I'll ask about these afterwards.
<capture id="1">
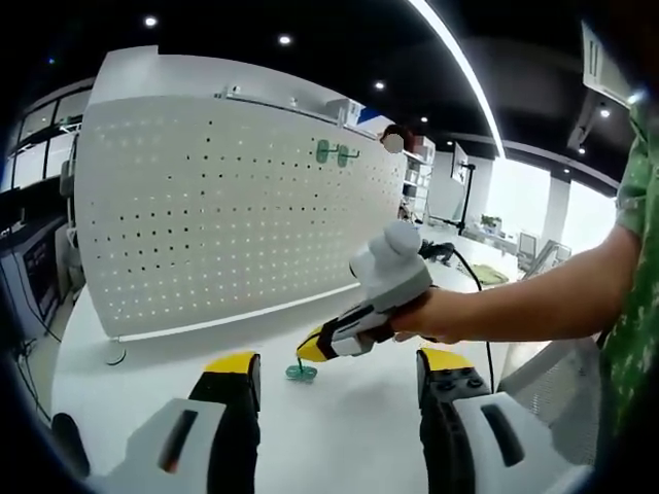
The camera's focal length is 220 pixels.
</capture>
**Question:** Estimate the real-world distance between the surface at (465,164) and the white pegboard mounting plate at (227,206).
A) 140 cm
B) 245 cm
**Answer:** B

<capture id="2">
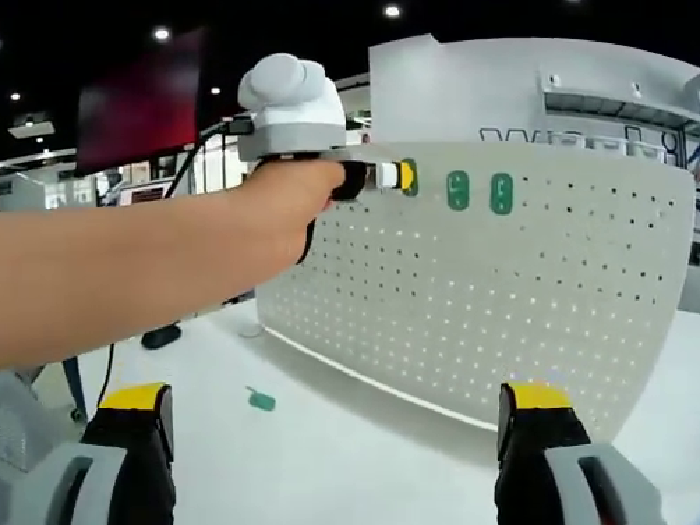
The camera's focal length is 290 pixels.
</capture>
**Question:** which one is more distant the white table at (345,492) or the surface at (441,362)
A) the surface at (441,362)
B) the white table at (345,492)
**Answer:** A

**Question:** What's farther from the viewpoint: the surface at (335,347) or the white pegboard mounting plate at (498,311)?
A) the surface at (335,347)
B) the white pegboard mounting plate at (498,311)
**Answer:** A

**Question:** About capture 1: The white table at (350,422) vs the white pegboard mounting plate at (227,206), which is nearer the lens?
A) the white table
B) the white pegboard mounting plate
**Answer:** A

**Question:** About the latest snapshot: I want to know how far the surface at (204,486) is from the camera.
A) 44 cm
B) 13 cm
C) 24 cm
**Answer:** C

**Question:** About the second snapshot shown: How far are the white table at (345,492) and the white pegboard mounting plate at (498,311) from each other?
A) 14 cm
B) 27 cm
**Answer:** B

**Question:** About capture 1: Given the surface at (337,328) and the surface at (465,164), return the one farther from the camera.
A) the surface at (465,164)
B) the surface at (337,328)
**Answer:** A

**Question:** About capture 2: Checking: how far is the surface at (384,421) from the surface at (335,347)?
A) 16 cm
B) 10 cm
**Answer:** A

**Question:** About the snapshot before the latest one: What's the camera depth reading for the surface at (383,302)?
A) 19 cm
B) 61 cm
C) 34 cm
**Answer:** A

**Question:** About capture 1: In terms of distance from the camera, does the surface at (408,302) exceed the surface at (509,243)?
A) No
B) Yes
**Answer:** A

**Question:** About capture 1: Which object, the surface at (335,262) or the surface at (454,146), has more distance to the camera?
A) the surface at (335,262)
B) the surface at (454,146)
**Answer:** B

